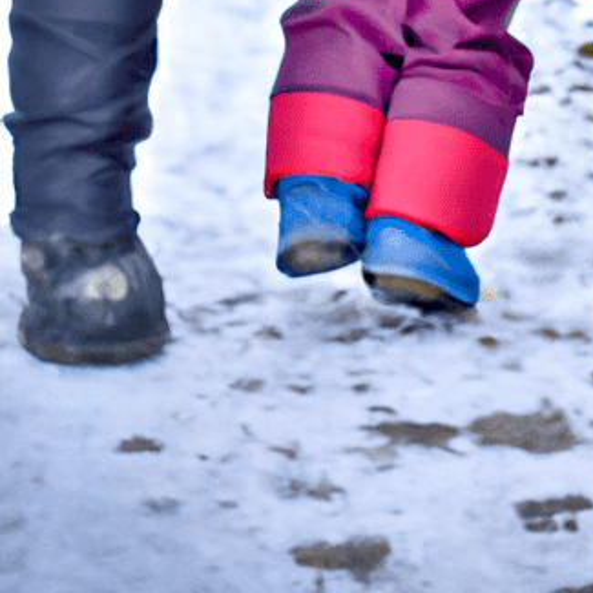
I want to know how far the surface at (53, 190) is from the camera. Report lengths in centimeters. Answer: 137
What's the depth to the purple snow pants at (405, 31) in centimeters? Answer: 152
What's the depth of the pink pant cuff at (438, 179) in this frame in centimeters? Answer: 145
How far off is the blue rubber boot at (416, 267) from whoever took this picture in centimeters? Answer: 141
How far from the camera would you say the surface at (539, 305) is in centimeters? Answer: 152
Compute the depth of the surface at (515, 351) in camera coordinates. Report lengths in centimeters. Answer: 143
